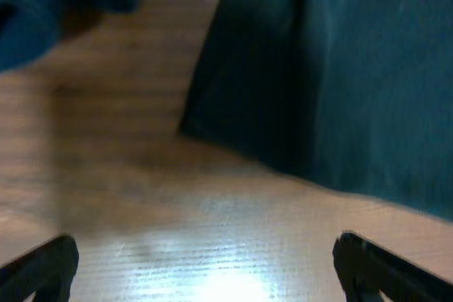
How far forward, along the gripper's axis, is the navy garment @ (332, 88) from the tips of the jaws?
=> 6.6 centimetres
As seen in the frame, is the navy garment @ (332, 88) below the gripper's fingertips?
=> no
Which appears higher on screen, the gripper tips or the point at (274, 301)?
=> the gripper tips
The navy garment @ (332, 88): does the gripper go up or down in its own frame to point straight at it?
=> up
